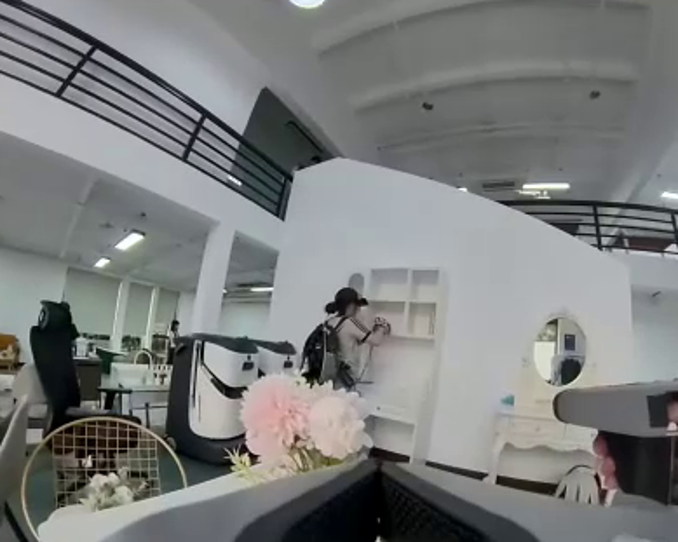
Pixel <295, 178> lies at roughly 14.1 ft from the camera.
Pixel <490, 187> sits 23.5 ft from the camera.
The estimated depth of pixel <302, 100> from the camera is 15.4 ft.
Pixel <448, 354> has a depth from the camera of 7.2 ft.
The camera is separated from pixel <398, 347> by 7.8 ft.
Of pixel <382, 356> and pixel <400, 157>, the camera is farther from pixel <400, 157>.
